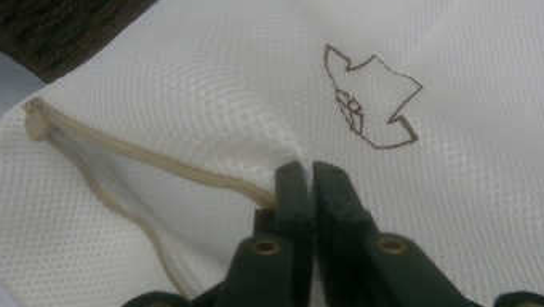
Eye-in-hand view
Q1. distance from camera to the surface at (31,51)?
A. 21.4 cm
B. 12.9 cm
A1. A.

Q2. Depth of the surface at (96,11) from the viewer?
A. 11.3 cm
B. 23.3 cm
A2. B.

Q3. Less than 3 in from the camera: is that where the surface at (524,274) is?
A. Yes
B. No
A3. B.

